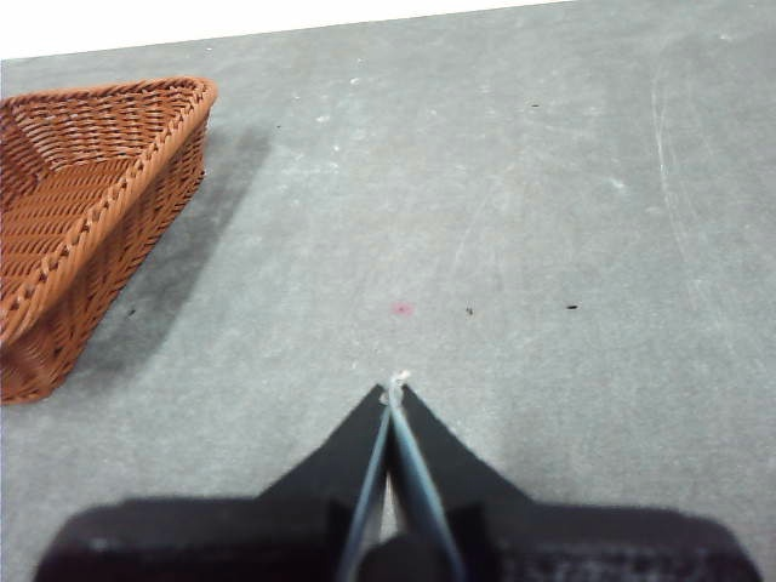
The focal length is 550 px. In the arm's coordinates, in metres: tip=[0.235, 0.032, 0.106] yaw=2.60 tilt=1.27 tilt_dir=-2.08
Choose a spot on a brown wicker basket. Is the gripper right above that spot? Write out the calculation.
Brown wicker basket: at (101, 169)
Going straight down, the gripper lands at: (425, 579)
Offset right in the image ≈ -0.251 m
Offset up in the image ≈ 0.322 m
Image right, in the arm's axes = (cos(yaw), sin(yaw)) = (cos(2.60), sin(2.60)) = (-0.857, 0.516)
Image up, in the arm's axes = (-sin(yaw), cos(yaw)) = (-0.516, -0.857)
Move = offset right × image right + offset up × image up = -0.251 × (-0.857, 0.516) + 0.322 × (-0.516, -0.857) = (0.049, -0.405) m
Target = tip + move = (0.235, 0.032) + (0.049, -0.405) = (0.284, -0.373) m
Distance to move = √(0.049² + (-0.405)²) = 0.408 m
Lined up (within 0.02 m)? 0.408 ≥ 0.02, so no
